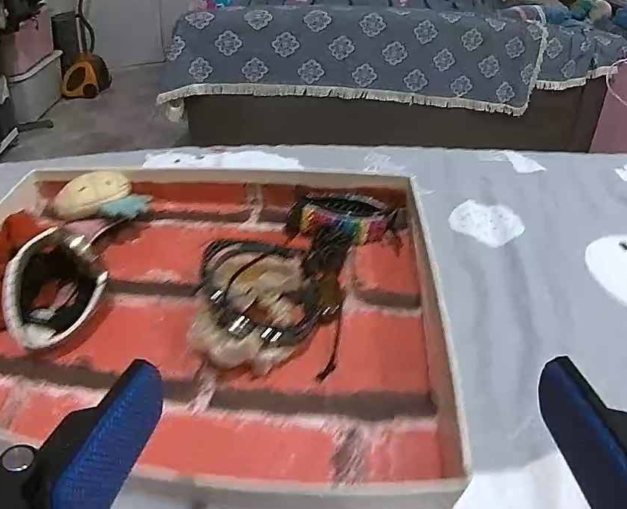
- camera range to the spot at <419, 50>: 54.4 in
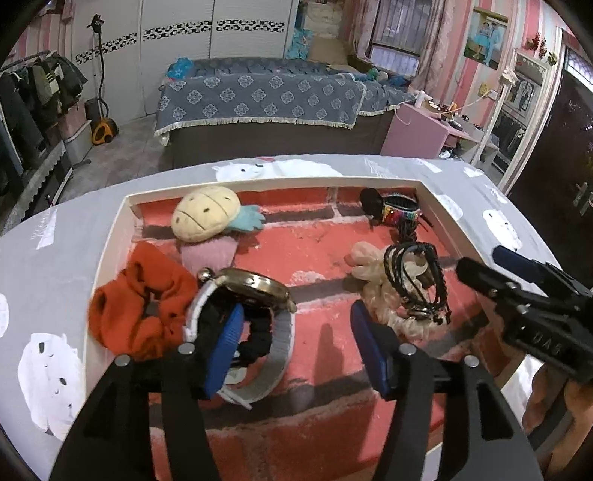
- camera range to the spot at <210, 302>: 4.4 in
